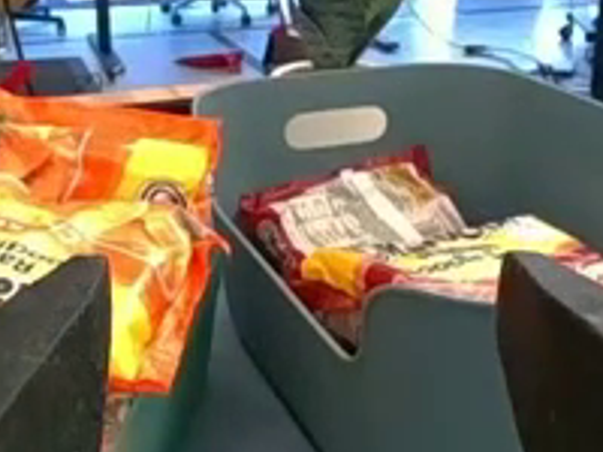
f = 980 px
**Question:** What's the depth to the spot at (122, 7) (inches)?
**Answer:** 168.9

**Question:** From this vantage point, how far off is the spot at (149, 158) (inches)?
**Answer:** 15.8

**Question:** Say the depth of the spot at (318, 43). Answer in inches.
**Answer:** 27.3

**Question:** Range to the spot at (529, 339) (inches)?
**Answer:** 4.0

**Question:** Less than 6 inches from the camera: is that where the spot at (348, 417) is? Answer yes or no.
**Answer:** no

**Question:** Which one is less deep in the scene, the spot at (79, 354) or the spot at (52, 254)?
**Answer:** spot at (79, 354)

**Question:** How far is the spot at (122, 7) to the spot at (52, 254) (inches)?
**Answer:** 162.9

